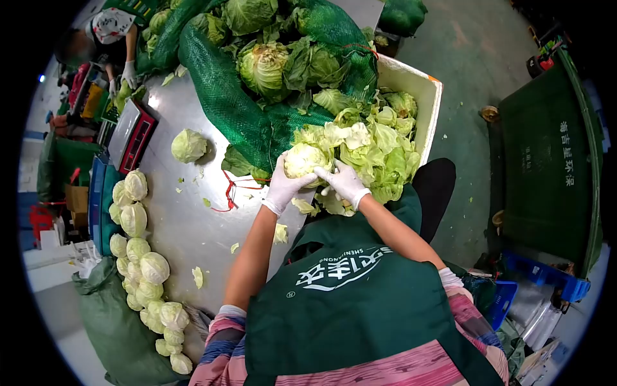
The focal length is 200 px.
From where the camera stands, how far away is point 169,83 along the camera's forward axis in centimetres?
62.5

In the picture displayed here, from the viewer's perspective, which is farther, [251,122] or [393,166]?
[393,166]

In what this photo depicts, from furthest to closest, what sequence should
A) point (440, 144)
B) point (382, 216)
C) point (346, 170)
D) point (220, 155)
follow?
point (440, 144) > point (220, 155) > point (346, 170) > point (382, 216)

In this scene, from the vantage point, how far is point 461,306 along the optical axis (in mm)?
186

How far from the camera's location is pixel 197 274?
23.22 inches

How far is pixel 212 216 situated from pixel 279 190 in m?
0.324

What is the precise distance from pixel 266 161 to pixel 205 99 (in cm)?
24.5

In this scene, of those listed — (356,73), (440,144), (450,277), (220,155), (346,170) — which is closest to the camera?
(450,277)

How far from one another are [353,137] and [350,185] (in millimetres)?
215

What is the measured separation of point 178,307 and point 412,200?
92.8cm

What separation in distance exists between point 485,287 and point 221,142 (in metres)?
1.534

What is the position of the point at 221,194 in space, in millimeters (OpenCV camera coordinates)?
(-304, -6, 579)

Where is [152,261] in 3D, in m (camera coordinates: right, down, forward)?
(-0.617, 0.243, 0.518)

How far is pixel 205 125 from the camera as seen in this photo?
0.602 m

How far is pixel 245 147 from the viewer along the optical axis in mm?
472

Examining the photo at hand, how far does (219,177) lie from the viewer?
22.90 inches

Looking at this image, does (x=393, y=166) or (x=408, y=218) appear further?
(x=393, y=166)

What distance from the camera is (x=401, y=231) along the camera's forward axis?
13.65 inches

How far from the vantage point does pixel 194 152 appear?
526 millimetres

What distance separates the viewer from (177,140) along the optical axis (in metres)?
0.486

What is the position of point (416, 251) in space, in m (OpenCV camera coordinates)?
(0.177, 0.097, 0.309)

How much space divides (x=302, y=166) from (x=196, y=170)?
16.39 inches

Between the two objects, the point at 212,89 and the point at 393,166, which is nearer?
the point at 212,89
